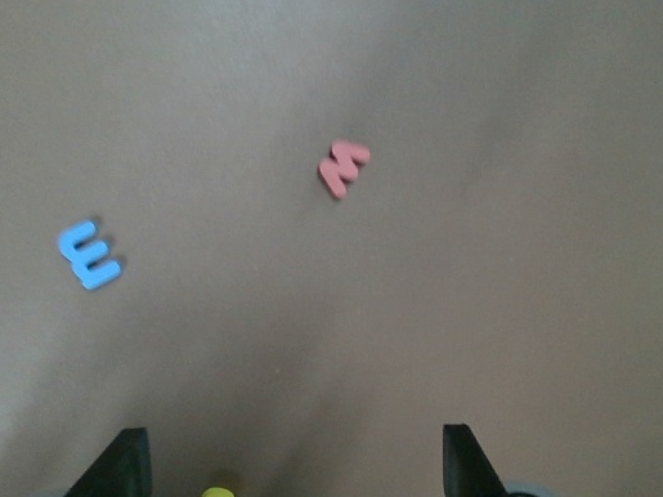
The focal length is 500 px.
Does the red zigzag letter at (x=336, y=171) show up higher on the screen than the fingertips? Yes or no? Yes.
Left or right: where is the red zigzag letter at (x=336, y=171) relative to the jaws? Right.
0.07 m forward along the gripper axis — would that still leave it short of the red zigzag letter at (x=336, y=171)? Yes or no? Yes.
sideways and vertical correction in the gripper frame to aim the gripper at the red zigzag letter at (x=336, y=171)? 0.017 m to the right and 0.092 m up.
